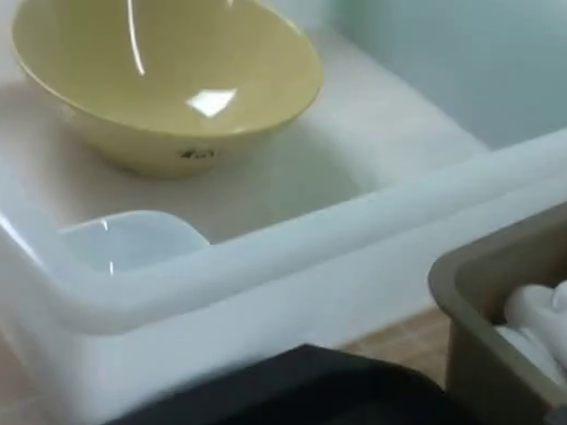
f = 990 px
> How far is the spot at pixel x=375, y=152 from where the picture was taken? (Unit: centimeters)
The camera is 80.2 centimeters from the spot at pixel x=375, y=152.
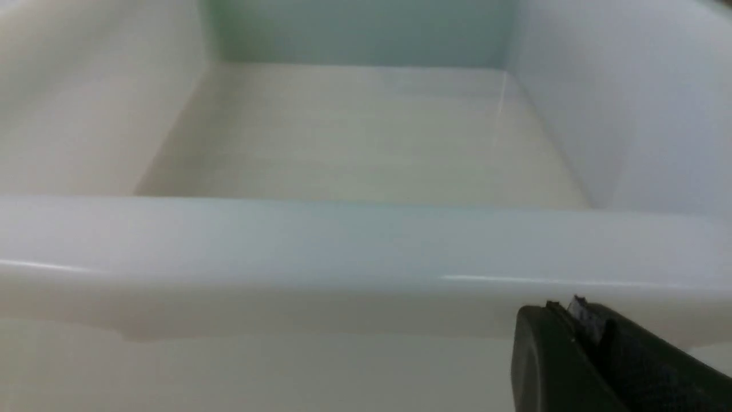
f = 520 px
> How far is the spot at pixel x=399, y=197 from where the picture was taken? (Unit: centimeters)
The camera is 40.2 centimeters from the spot at pixel x=399, y=197.
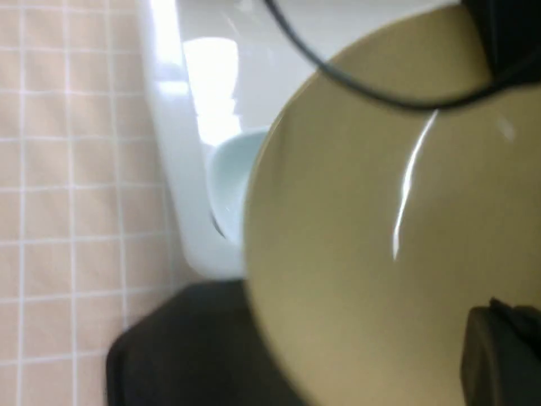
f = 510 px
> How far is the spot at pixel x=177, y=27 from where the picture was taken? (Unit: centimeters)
The camera is 38.4 centimeters from the spot at pixel x=177, y=27.
